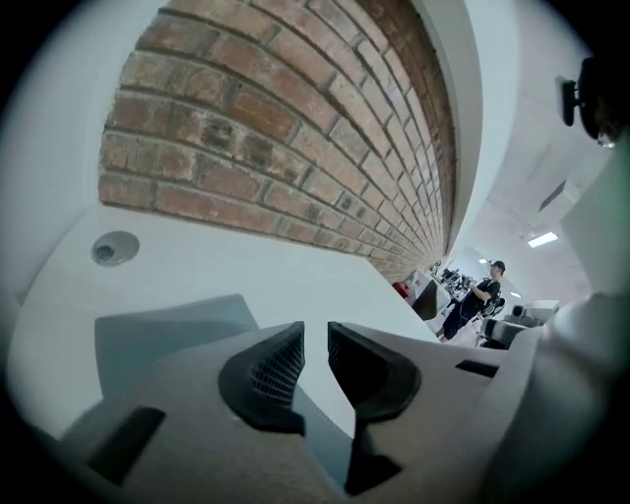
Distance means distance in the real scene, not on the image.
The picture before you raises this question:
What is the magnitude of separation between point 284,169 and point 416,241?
109.4 cm

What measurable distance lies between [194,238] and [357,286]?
1.262 feet

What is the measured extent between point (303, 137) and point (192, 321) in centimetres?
31.4

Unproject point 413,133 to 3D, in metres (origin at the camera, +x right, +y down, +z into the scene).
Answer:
(0.300, -0.348, 0.331)

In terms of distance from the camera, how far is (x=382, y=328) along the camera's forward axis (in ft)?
0.972

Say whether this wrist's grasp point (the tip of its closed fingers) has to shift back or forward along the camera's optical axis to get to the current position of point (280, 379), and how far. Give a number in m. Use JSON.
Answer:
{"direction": "back", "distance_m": 0.041}

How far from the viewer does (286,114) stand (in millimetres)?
190

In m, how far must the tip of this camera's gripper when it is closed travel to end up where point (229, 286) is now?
0.142

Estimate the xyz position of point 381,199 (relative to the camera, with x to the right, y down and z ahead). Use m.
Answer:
(0.221, -0.161, 0.453)

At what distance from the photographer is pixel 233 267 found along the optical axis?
0.210 metres

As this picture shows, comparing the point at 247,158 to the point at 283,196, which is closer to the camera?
the point at 247,158

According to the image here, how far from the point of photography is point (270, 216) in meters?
0.300

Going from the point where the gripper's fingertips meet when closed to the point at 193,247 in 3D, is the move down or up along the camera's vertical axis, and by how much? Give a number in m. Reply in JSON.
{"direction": "up", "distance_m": 0.054}

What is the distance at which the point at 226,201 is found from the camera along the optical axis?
0.769 feet

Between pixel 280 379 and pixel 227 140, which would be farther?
pixel 227 140

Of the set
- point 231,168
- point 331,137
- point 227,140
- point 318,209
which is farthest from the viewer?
point 318,209

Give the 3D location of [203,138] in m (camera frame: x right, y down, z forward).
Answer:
(-0.161, -0.159, 0.155)

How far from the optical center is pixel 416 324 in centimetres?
39.5

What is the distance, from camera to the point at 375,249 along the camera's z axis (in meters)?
0.665

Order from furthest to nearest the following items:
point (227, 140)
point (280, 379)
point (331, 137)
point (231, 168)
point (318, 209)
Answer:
point (318, 209)
point (331, 137)
point (231, 168)
point (227, 140)
point (280, 379)

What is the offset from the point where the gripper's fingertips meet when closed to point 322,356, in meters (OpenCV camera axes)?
(0.003, 0.097, 0.068)

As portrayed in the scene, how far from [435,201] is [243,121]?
39.48 inches

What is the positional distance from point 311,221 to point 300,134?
199 millimetres

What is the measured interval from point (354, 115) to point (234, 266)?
1.194 ft

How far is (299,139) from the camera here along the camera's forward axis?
0.746 feet

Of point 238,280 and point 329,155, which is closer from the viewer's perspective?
point 238,280

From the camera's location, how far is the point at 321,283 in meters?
0.315
